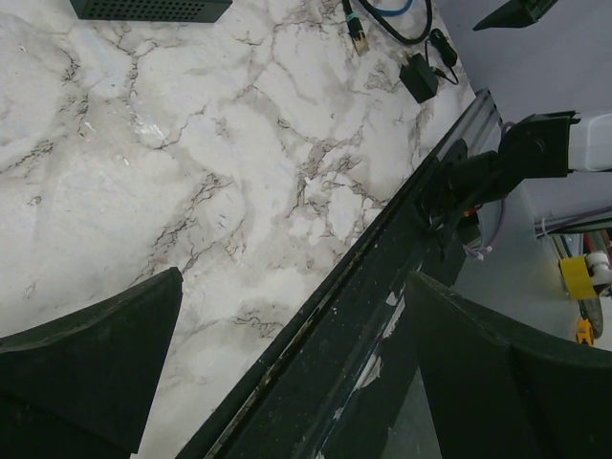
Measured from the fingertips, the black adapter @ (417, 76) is 16.0 inches away.
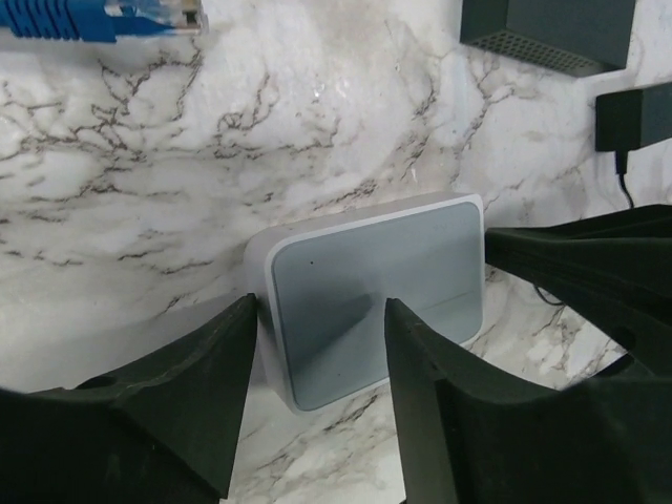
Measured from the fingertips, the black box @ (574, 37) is 6.8 inches away.
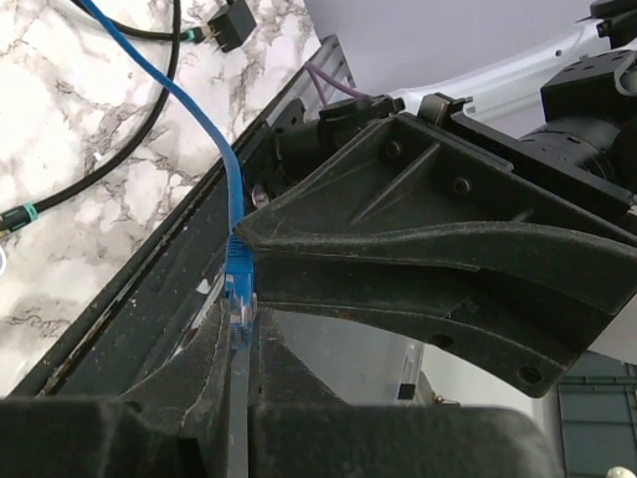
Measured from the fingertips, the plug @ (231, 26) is 16.5 inches away.
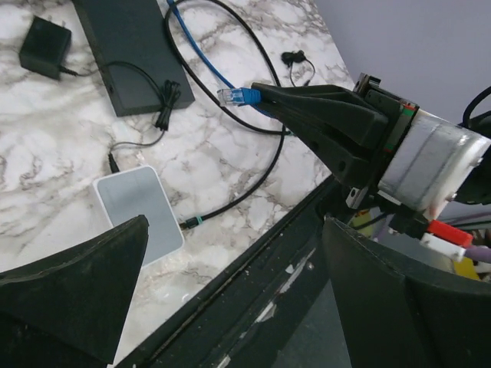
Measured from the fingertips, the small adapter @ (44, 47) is 11.5 inches away.
